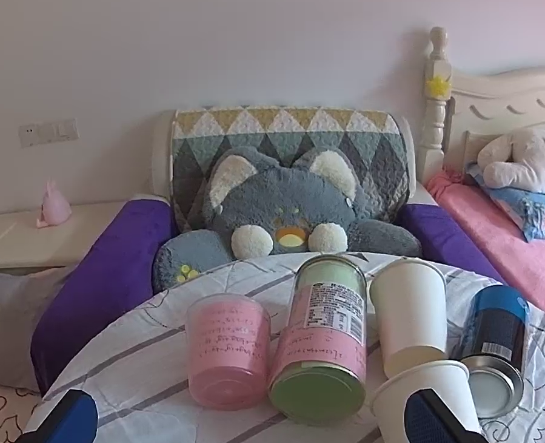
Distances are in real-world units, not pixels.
spatial distance point (328, 248) to point (448, 190)	0.528 m
more remote of point (328, 248) and point (358, 29)	Point (358, 29)
straight-line distance point (110, 127) to point (288, 21)	0.670 m
camera range to point (101, 106)	1.124 m
point-to-point distance point (358, 29)–point (218, 17)	0.425 m
lens-to-point (218, 17) distance	1.029 m
point (448, 190) distance from lens	1.104 m
